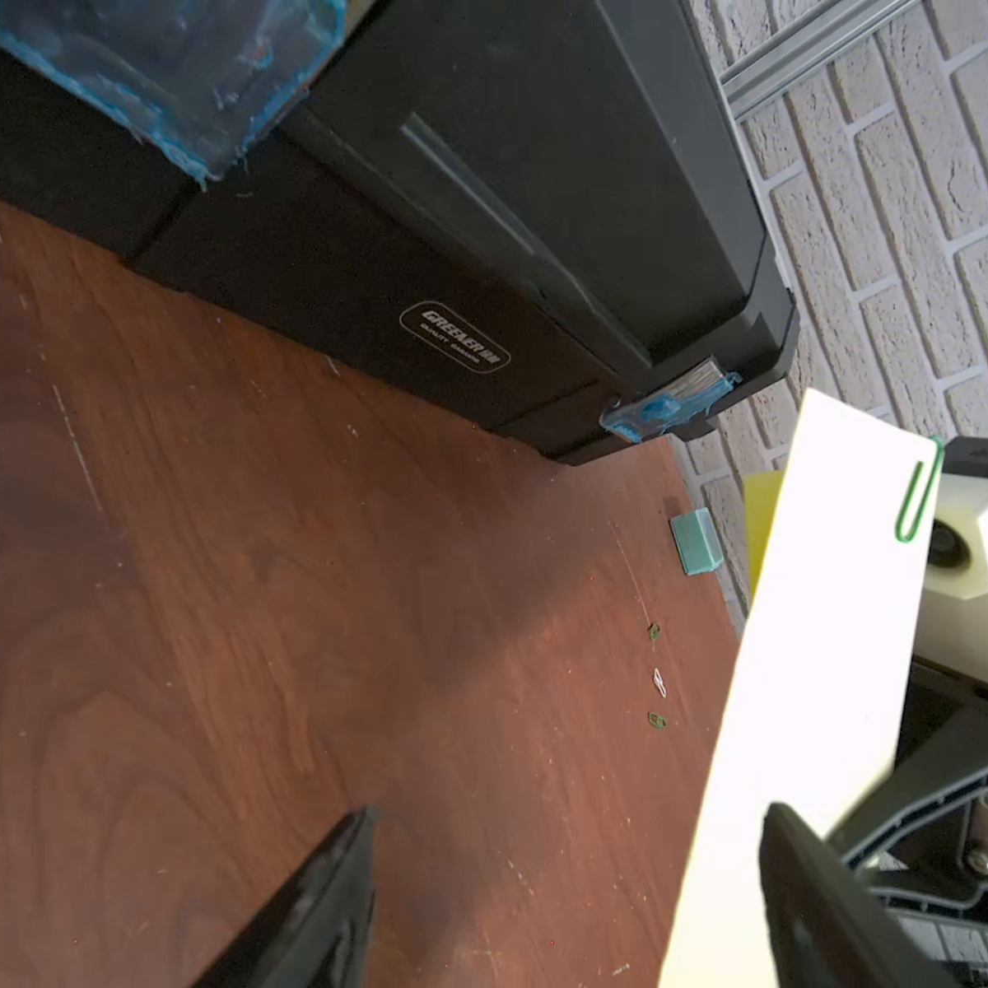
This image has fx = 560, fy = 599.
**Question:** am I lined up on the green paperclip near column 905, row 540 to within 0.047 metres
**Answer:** no

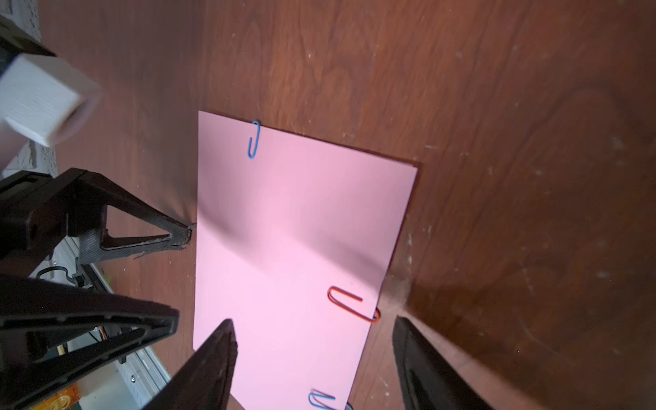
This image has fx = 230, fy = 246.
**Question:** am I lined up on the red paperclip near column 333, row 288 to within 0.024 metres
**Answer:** yes

